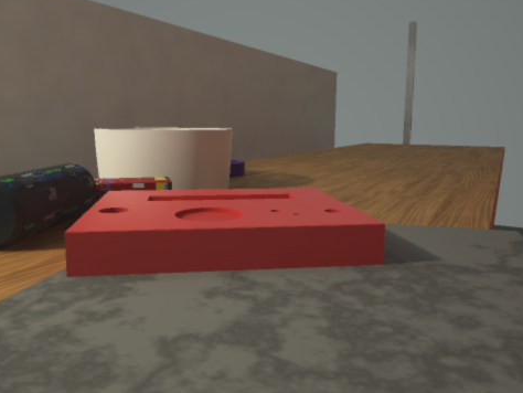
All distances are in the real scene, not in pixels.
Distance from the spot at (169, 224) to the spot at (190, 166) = 11 in
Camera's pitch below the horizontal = 9°
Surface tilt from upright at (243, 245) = 0°
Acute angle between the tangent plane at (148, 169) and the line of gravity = 4°
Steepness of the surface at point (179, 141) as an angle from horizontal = 88°
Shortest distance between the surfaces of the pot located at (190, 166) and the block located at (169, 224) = 5 in
